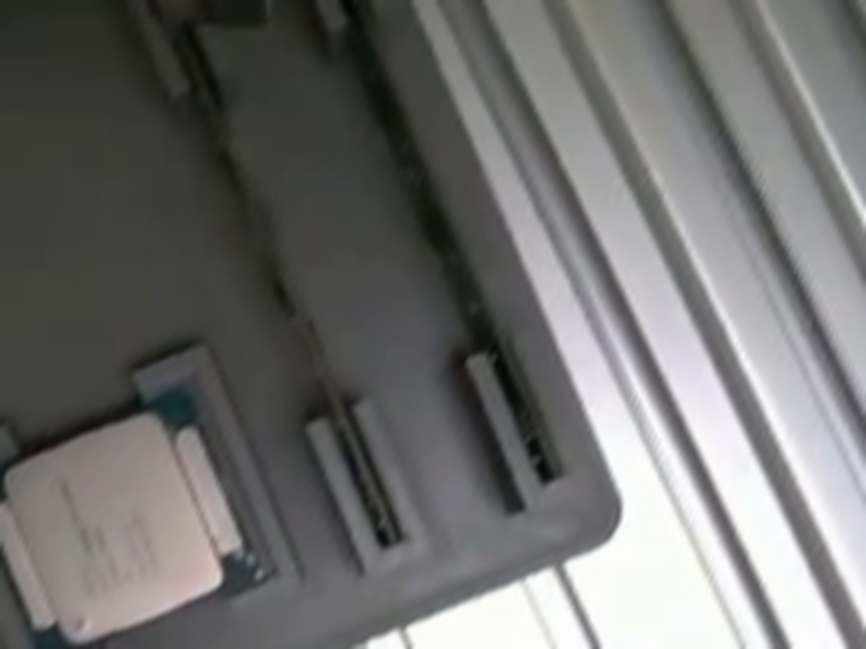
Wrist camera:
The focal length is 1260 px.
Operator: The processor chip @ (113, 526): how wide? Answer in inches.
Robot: ~1.5 in
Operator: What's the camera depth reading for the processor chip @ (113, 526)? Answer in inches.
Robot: ~10.7 in
